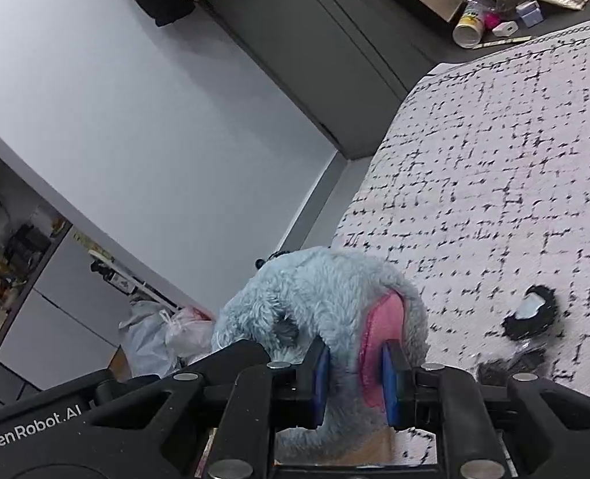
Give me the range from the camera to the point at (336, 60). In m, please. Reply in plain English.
Looking through the camera, the point at (336, 60) is about 1.479 m away.
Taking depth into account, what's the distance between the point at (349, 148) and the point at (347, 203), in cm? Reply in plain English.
A straight line from the point at (349, 148) to the point at (347, 203) would be 31.0 cm long.
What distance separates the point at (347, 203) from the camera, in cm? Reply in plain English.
From the lens, the point at (347, 203) is about 169.1 cm away.
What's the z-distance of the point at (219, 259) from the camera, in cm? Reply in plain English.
From the viewpoint of this photo, the point at (219, 259) is 153.7 cm away.
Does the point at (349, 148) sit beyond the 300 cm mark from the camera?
no
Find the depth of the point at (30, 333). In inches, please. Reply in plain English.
Along the camera's viewing axis, the point at (30, 333) is 82.5 in out.
